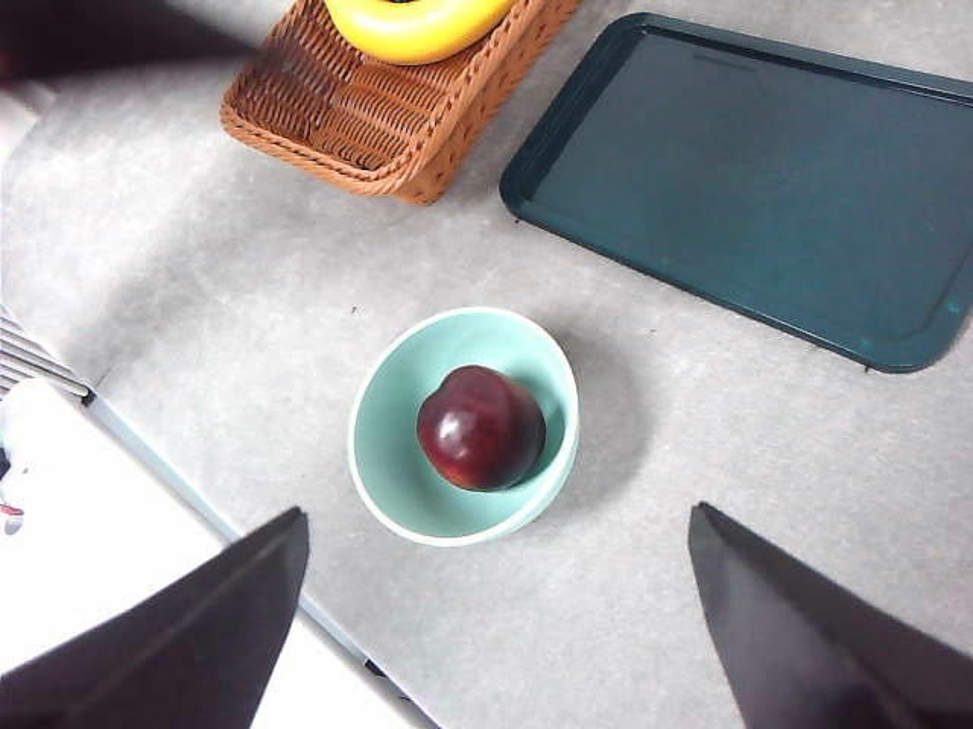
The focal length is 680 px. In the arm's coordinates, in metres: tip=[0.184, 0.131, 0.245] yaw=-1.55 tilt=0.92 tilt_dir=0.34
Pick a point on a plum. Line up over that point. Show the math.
Plum: at (482, 427)
Spot straight below the gripper: (689, 649)
Error right in the image ≈ -0.074 m
Error up in the image ≈ 0.093 m
Image right, in the arm's axes = (cos(yaw), sin(yaw)) = (cos(-1.55), sin(-1.55)) = (0.021, -1.000)
Image up, in the arm's axes = (-sin(yaw), cos(yaw)) = (1.000, 0.021)
Move = error right × image right + error up × image up = -0.074 × (0.021, -1.000) + 0.093 × (1.000, 0.021) = (0.091, 0.076) m
Goal = tip + move = (0.184, 0.131) + (0.091, 0.076) = (0.275, 0.207) m
Distance to move = √(0.091² + 0.076²) = 0.119 m
Lined up already (within 0.02 m)? 0.119 ≥ 0.02, so no
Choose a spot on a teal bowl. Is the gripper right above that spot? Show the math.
Teal bowl: at (382, 486)
Spot straight below the gripper: (689, 649)
Error right in the image ≈ -0.134 m
Error up in the image ≈ 0.075 m
Image right, in the arm's axes = (cos(yaw), sin(yaw)) = (cos(-1.55), sin(-1.55)) = (0.021, -1.000)
Image up, in the arm's axes = (-sin(yaw), cos(yaw)) = (1.000, 0.021)
Move = error right × image right + error up × image up = -0.134 × (0.021, -1.000) + 0.075 × (1.000, 0.021) = (0.072, 0.136) m
Goal = tip + move = (0.184, 0.131) + (0.072, 0.136) = (0.256, 0.267) m
Distance to move = √(0.072² + 0.136²) = 0.154 m
Lined up (within 0.02 m)? 0.154 ≥ 0.02, so no
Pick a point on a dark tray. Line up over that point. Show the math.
Dark tray: at (760, 183)
Spot straight below the gripper: (689, 649)
Error right in the image ≈ 0.070 m
Error up in the image ≈ 0.237 m
Image right, in the arm's axes = (cos(yaw), sin(yaw)) = (cos(-1.55), sin(-1.55)) = (0.021, -1.000)
Image up, in the arm's axes = (-sin(yaw), cos(yaw)) = (1.000, 0.021)
Move = error right × image right + error up × image up = 0.070 × (0.021, -1.000) + 0.237 × (1.000, 0.021) = (0.238, -0.065) m
Goal = tip + move = (0.184, 0.131) + (0.238, -0.065) = (0.422, 0.066) m
Distance to move = √(0.238² + (-0.065)²) = 0.247 m
Lined up already (within 0.02 m)? 0.247 ≥ 0.02, so no
